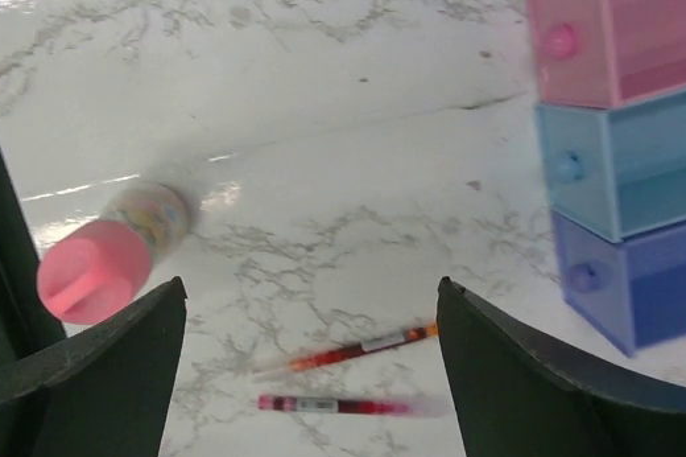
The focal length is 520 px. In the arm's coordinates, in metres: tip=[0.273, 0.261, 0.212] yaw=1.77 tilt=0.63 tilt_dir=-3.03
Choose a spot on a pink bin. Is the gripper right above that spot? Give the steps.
Pink bin: at (636, 23)
Where the gripper would land: (291, 182)
Gap right in the picture ≈ 0.218 m
Gap up in the picture ≈ 0.101 m
Picture right, in the arm's axes = (cos(yaw), sin(yaw)) = (cos(1.77), sin(1.77)) = (-0.198, 0.980)
Picture up, in the arm's axes = (-sin(yaw), cos(yaw)) = (-0.980, -0.198)
Move = gap right × picture right + gap up × picture up = 0.218 × (-0.198, 0.980) + 0.101 × (-0.980, -0.198) = (-0.142, 0.194) m
New position = tip + move = (0.273, 0.261) + (-0.142, 0.194) = (0.131, 0.455) m
Length of the move = √((-0.142)² + 0.194²) = 0.240 m
Lined up (within 0.02 m)? 0.240 ≥ 0.02, so no
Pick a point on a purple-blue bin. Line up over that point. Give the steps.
Purple-blue bin: at (658, 287)
Where the gripper would land: (291, 182)
Gap right in the picture ≈ 0.253 m
Gap up in the picture ≈ -0.072 m
Picture right, in the arm's axes = (cos(yaw), sin(yaw)) = (cos(1.77), sin(1.77)) = (-0.198, 0.980)
Picture up, in the arm's axes = (-sin(yaw), cos(yaw)) = (-0.980, -0.198)
Move = gap right × picture right + gap up × picture up = 0.253 × (-0.198, 0.980) + (-0.072) × (-0.980, -0.198) = (0.020, 0.262) m
New position = tip + move = (0.273, 0.261) + (0.020, 0.262) = (0.293, 0.523) m
Length of the move = √(0.020² + 0.262²) = 0.263 m
Lined up already (within 0.02 m)? 0.263 ≥ 0.02, so no
